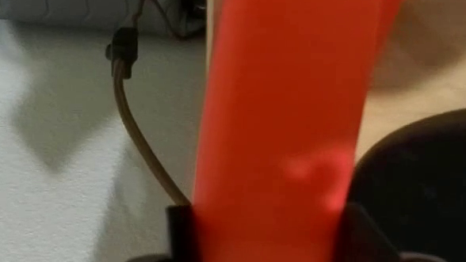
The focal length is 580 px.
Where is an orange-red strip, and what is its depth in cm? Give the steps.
Position in the image: (289, 100)
Opposite edges: (211, 57), (364, 103)
Span in the image = √((364 − 211)² + (103 − 57)²) = 160 px
True span ≈ 4.0 cm
Depth = focal length × true span ÷ span in the image = 580 × 4.0 ÷ 160 = 14.5 cm
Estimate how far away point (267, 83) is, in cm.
14.1
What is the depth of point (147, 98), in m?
0.782
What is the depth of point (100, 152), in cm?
72.0
